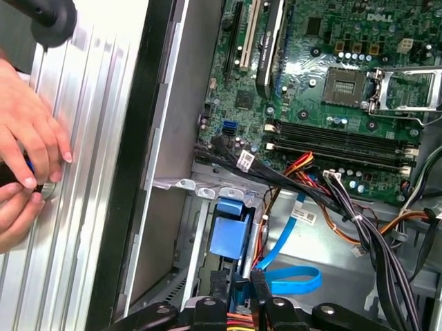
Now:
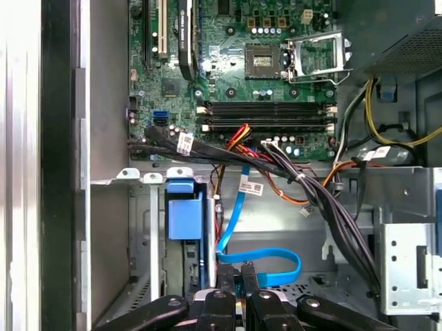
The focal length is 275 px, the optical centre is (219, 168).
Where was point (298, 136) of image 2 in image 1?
[365, 172]
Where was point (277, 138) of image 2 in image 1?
[342, 170]
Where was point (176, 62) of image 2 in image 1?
[254, 77]
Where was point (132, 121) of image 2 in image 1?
[203, 126]
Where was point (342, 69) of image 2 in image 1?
[434, 109]
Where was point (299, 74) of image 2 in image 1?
[382, 107]
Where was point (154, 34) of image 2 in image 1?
[239, 47]
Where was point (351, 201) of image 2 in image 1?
[413, 256]
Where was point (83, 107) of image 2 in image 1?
[159, 118]
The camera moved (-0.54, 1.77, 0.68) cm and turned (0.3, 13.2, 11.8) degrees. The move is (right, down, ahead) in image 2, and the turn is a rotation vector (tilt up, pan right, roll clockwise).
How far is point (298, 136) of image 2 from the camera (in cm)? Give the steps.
Same point in image 1: (365, 172)
Lens distortion: small
Without the rotation = (365, 172) rotated by (-0.3, -13.2, -11.8) degrees = (290, 152)
Shift in y = 152 − 136 = 16 px
Pixels from centre = 152 − 168 = -16 px
Depth = (focal length × move down − pixels from centre × move ahead) ÷ shift = (275 × 1.77 − (-16) × 0.68) ÷ 16 = (486.75 − (-10.88)) ÷ 16 = 497.63 ÷ 16 = 31.1 cm
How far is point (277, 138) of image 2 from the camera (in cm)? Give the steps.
Same point in image 1: (342, 170)
Lens distortion: small
Without the rotation = (342, 170) rotated by (-0.3, -13.2, -11.8) degrees = (270, 154)
Shift in y = 154 − 138 = 16 px
Pixels from centre = 154 − 168 = -14 px
Depth = (focal length × move down − pixels from centre × move ahead) ÷ shift = (275 × 1.77 − (-14) × 0.68) ÷ 16 = (486.75 − (-9.52)) ÷ 16 = 496.27 ÷ 16 = 31.0 cm
